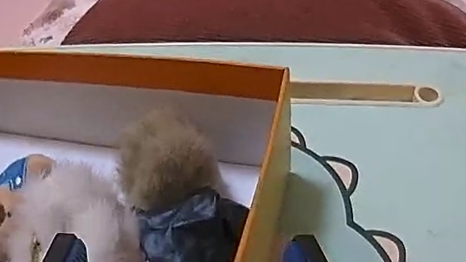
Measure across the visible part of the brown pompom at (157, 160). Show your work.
Real size ≈ 4.4 cm
Endpoints: (118, 175), (210, 141)
Size in the image = √((210 − 118)² + (175 − 141)²) = 98 px
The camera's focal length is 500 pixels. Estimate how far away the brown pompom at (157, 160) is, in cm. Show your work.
Depth = focal length × real size ÷ size in the image = 500 × 4.4 ÷ 98 = 22.4 cm
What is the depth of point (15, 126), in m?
0.301
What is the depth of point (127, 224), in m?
0.172
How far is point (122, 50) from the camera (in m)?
0.359
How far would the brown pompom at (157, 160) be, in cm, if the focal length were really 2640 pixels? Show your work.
Depth = focal length × real size ÷ size in the image = 2640 × 4.4 ÷ 98 = 118.5 cm
